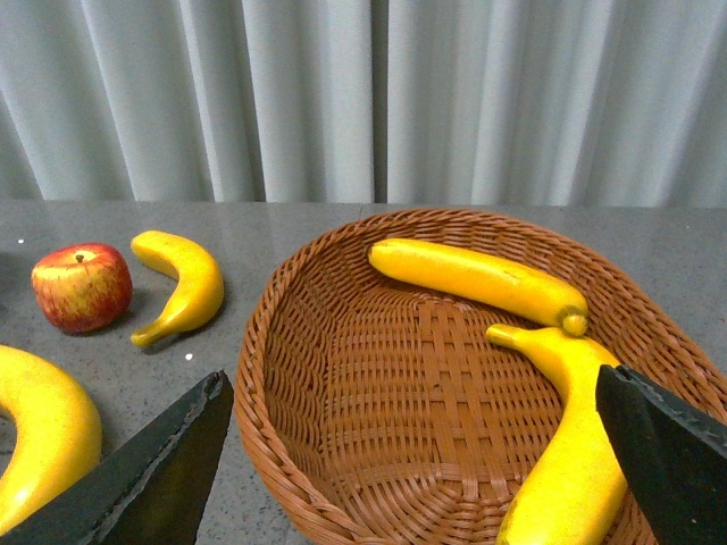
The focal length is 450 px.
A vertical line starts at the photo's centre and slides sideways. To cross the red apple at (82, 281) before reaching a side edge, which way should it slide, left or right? left
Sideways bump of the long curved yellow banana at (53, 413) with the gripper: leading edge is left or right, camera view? left
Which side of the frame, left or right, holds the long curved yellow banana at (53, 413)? left
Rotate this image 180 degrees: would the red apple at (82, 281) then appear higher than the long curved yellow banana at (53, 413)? no
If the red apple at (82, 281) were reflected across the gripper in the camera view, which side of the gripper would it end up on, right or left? right
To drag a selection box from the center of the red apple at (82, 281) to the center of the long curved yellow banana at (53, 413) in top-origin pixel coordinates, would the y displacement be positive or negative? positive
